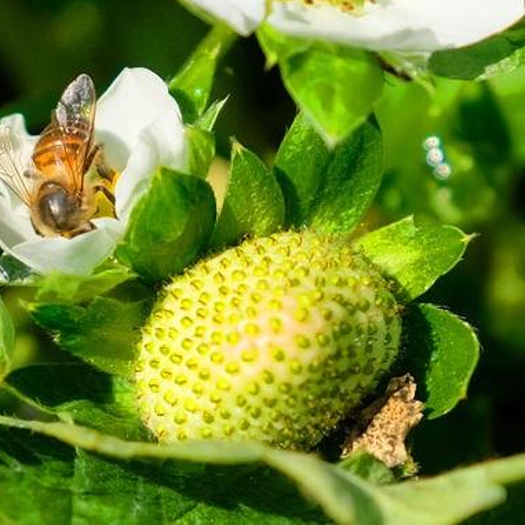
The picture puts the surface at (386,318) at a depth of 17.2 cm.
Looking through the camera, the honey bee is about 18.1 cm away.
Along the camera's viewing axis, the white strawberry flower seen at (124,148) is 18.5 cm out.
